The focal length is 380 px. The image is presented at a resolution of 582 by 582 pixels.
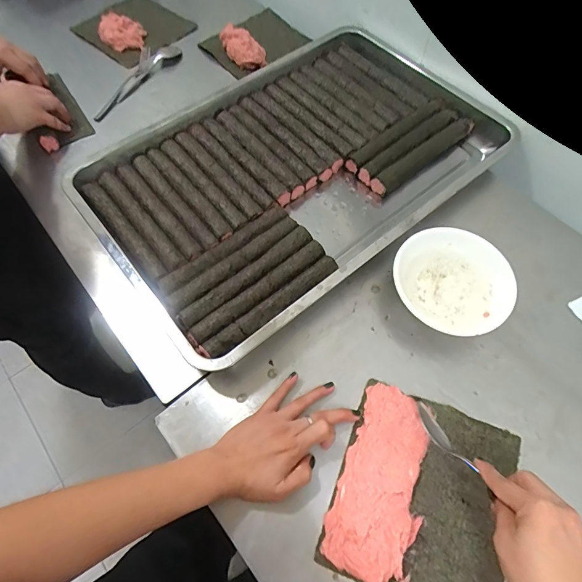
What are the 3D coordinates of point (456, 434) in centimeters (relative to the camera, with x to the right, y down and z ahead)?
(18.4, 16.0, 42.8)

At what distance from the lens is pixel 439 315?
48.2cm

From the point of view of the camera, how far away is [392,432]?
1.401 ft

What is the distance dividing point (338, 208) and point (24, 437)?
1269 mm

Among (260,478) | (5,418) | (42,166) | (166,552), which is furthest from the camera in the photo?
(5,418)

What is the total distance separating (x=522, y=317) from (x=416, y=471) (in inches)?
9.54

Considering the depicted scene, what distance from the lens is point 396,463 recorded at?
413mm

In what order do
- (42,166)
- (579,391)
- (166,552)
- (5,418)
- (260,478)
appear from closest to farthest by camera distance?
(260,478) → (579,391) → (166,552) → (42,166) → (5,418)

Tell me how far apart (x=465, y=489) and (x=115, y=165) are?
1.988 ft

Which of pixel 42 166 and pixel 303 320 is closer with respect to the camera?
pixel 303 320

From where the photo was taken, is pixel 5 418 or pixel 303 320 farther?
pixel 5 418

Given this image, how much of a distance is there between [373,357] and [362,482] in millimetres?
140

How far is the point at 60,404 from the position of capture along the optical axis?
124.9 centimetres

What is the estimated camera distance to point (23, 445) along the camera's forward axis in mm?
1222

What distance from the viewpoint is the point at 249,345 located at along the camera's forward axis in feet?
1.41

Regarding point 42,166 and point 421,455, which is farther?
point 42,166

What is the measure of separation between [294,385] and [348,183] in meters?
0.32

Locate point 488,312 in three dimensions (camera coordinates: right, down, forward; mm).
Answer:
(239, 27, 465)

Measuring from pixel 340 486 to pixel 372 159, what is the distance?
1.464 feet

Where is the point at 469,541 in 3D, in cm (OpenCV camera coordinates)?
(17.9, 25.1, 38.5)

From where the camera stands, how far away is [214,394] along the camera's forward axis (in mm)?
452

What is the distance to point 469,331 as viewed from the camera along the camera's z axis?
443 mm

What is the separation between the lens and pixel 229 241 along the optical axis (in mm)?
516
